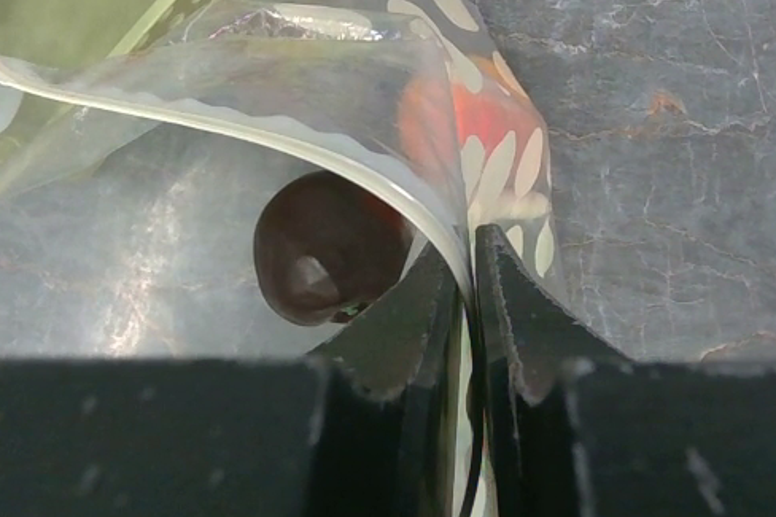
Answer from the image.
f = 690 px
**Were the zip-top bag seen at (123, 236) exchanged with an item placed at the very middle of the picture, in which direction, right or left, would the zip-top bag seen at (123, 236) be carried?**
right

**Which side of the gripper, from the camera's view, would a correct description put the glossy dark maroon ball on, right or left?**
left

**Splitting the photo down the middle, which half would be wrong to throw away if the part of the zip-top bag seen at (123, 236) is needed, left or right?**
left

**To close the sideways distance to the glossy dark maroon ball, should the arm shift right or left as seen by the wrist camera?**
left

